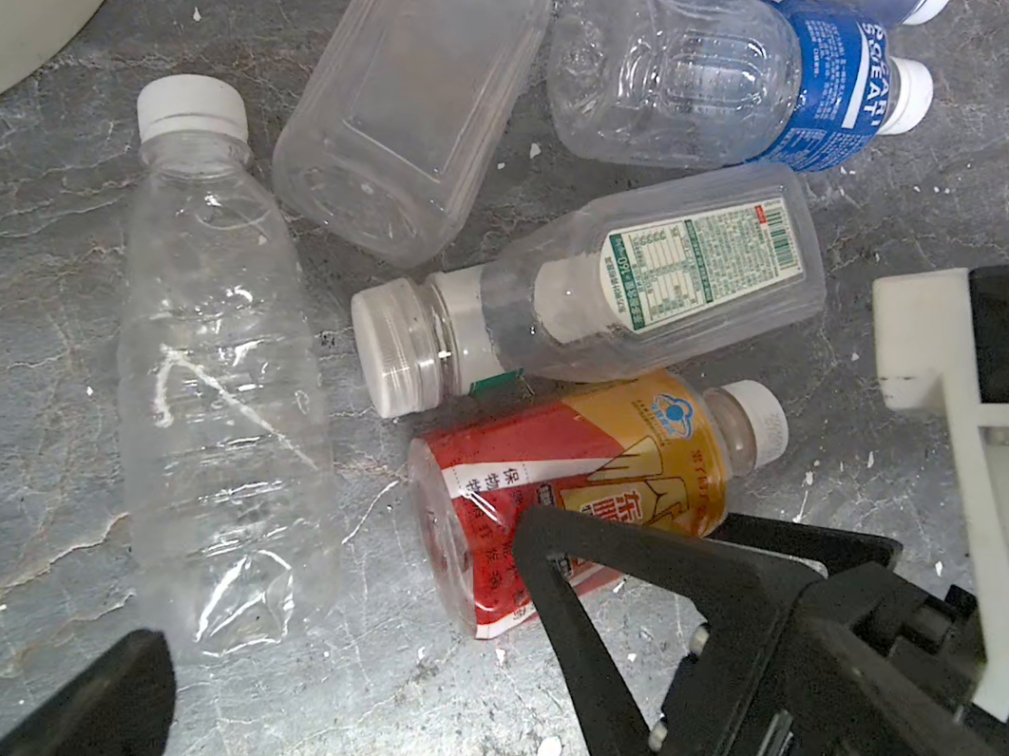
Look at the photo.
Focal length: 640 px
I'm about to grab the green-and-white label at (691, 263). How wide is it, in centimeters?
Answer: 2.9 cm.
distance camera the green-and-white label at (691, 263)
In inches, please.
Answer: 8.2 in.
